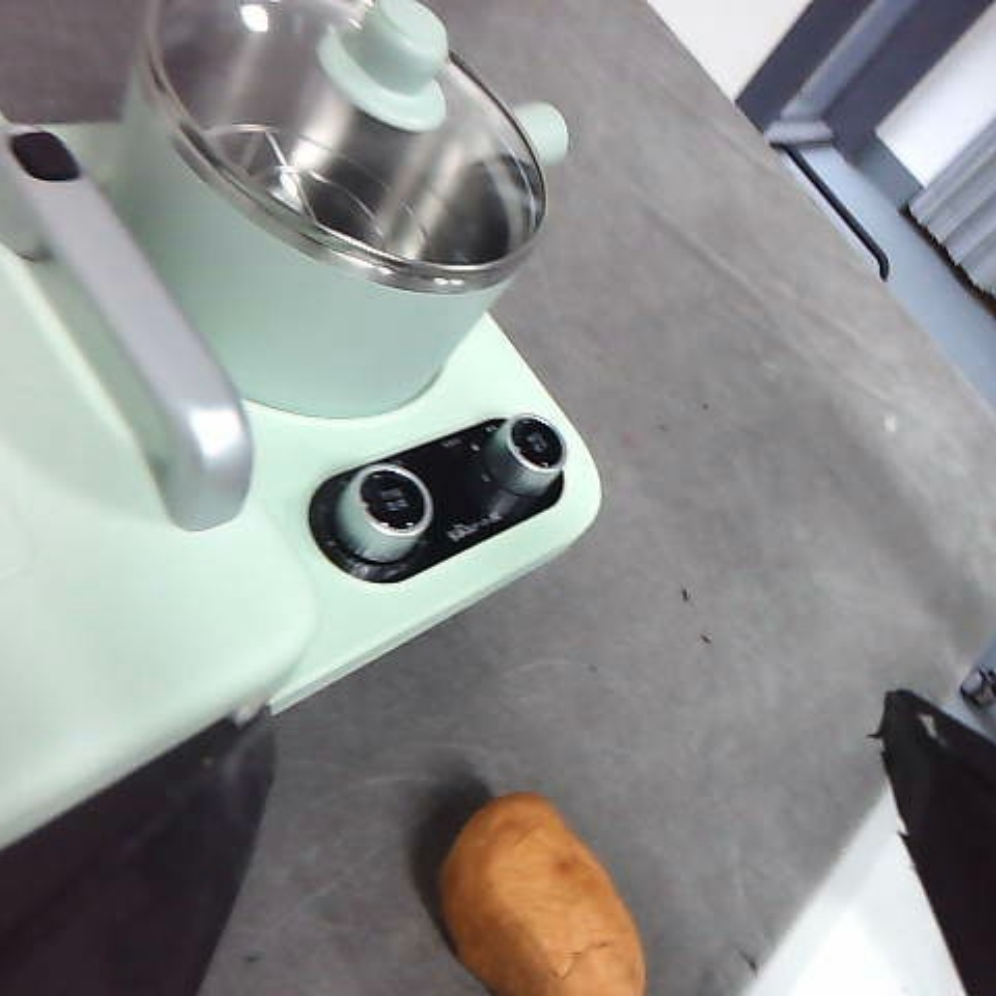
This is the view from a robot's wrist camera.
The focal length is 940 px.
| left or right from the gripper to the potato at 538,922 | left |
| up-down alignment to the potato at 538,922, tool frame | down 0.185 meters |
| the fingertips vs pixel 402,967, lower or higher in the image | higher |
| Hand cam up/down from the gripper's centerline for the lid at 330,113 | up |
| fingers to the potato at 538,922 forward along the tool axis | 0.155 meters |
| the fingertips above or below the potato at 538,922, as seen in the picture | above |
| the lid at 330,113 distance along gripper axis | 0.262 meters |
